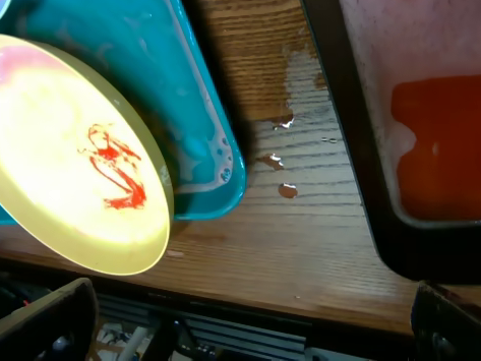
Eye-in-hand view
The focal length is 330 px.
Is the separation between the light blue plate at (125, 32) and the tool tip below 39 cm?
yes
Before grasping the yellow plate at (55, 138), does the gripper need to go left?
yes
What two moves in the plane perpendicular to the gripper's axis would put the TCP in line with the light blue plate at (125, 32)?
6.9 cm to the left / 6.9 cm up
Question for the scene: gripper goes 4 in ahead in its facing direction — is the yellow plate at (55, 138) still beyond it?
yes
